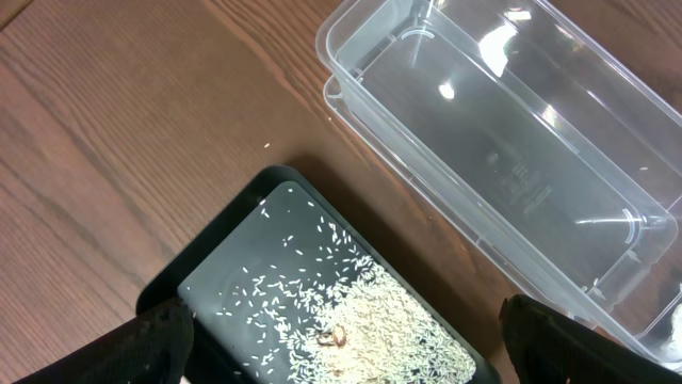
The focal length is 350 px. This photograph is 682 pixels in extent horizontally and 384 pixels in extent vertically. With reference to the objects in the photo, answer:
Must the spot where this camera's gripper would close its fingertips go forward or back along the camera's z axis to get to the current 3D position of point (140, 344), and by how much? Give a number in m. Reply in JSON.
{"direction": "back", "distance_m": 0.022}

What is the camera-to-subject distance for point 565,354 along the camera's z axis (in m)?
0.07

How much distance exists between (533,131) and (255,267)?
0.955 ft

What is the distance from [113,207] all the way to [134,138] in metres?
0.07

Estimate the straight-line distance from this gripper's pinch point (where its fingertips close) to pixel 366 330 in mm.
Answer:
238

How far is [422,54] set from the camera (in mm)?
336

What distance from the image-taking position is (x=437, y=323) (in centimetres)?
31.3

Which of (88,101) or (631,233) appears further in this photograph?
(88,101)

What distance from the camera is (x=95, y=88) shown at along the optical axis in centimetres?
35.0

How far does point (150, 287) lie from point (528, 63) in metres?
0.41

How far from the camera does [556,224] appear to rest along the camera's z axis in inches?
12.48

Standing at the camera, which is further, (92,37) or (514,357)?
(92,37)

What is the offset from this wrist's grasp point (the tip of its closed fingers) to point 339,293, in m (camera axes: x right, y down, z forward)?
(-0.002, 0.059, 0.222)

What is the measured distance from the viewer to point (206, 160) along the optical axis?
1.111ft

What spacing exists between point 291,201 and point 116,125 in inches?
7.72

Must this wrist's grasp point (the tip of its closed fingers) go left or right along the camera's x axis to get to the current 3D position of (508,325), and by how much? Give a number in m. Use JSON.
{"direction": "right", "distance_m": 0.046}

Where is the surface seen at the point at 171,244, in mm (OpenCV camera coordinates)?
(-167, 50, 333)

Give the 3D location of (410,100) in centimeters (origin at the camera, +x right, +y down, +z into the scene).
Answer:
(6.5, -8.9, 33.3)

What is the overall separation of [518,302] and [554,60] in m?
0.33

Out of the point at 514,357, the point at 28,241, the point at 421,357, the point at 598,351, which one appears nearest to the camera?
the point at 598,351

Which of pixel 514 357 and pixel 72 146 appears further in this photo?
pixel 72 146

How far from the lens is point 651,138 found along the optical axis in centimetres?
31.9

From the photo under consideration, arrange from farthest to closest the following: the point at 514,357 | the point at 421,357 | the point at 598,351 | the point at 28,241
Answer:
1. the point at 28,241
2. the point at 421,357
3. the point at 514,357
4. the point at 598,351

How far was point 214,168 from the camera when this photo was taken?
1.108ft

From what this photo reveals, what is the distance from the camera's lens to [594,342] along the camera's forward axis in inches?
2.58

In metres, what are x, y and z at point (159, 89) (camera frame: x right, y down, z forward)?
(-0.186, -0.105, 0.347)

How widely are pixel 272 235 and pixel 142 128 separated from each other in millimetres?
172
